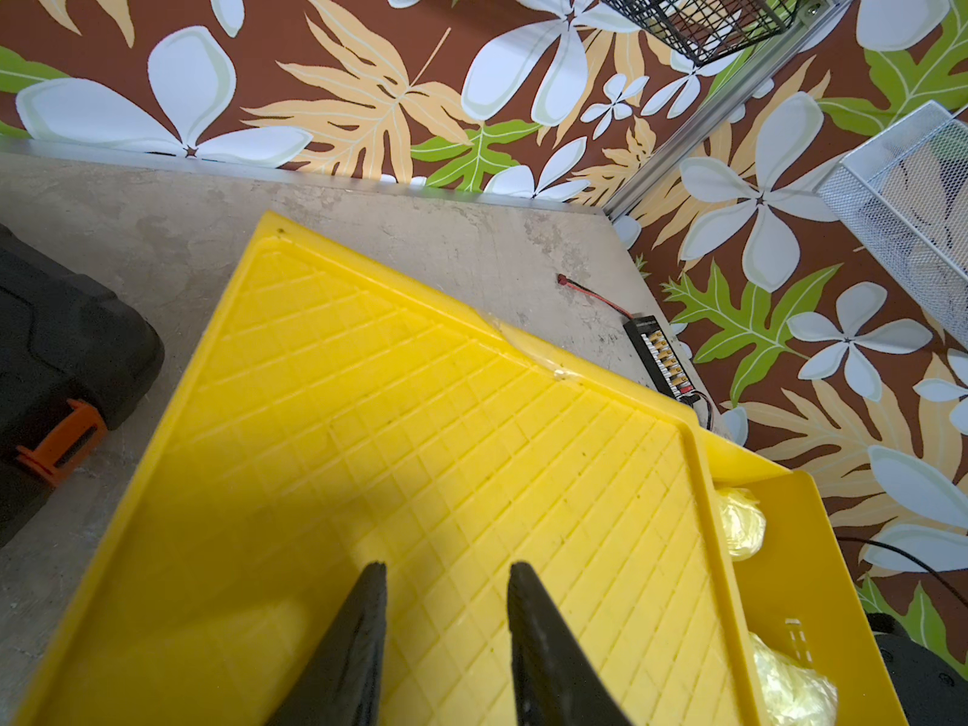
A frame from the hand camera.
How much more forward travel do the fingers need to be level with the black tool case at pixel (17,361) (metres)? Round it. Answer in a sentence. Counting only the direction the gripper points, the black tool case is ahead of the jaw tips by 0.11 metres.
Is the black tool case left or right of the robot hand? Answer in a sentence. To line up with the black tool case, the gripper must shift left.
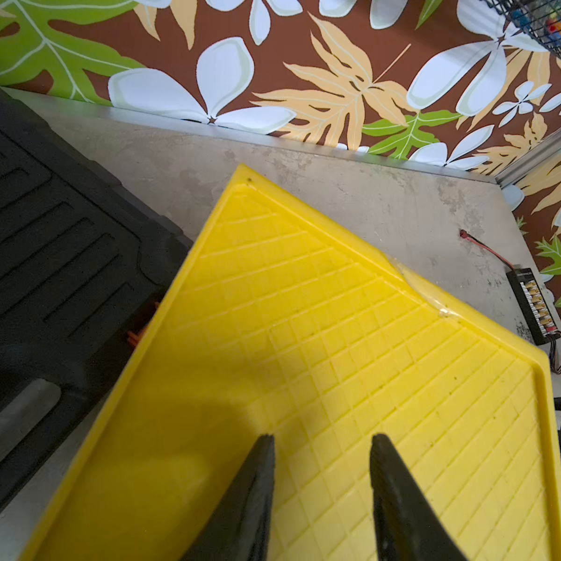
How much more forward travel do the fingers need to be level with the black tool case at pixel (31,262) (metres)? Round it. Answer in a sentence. Counting only the direction the gripper points, the black tool case is ahead of the jaw tips by 0.12 metres.
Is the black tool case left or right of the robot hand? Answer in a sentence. To line up with the black tool case, the gripper must shift left.
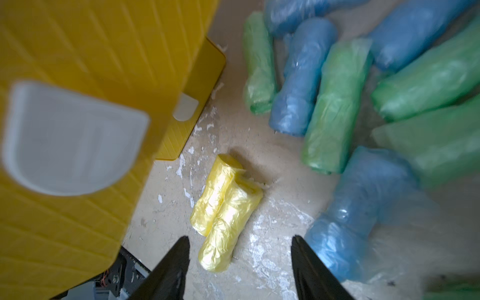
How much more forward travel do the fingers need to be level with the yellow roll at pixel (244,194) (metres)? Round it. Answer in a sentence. Counting only the direction the gripper points, the yellow roll at pixel (244,194) is ahead of the jaw tips by 0.08 metres.
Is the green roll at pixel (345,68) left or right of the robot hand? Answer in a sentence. To line up with the green roll at pixel (345,68), the gripper must shift right.
